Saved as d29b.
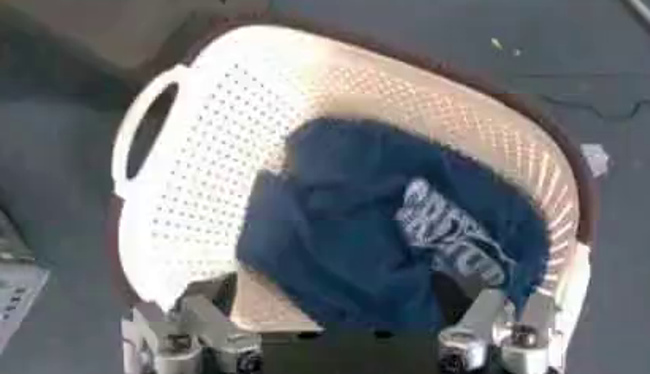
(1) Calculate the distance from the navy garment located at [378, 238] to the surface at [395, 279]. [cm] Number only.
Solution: 3.6
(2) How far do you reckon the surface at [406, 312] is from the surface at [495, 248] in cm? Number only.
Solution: 8.5
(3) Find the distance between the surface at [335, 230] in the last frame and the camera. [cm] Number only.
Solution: 44.8
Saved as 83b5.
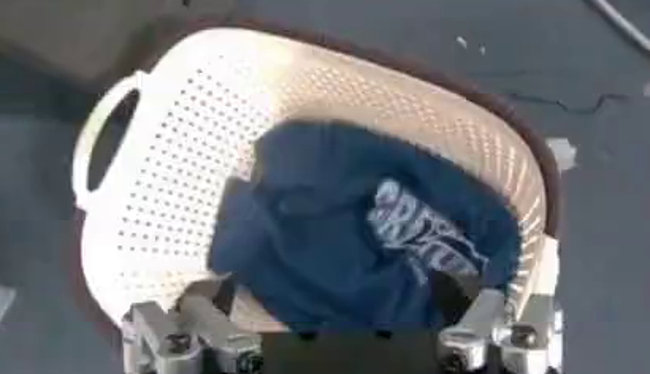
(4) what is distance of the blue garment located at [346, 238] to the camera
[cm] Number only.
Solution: 41.4
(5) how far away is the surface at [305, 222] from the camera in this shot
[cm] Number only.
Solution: 42.5
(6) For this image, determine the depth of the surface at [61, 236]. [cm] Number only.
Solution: 57.1
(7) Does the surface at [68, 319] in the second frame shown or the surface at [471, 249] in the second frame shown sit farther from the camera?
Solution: surface at [68, 319] in the second frame shown
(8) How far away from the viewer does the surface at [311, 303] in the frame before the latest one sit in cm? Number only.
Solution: 44.9
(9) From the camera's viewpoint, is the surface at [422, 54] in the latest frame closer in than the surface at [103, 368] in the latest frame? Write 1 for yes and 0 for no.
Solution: 1
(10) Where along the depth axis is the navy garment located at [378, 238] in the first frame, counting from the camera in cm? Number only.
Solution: 43.5
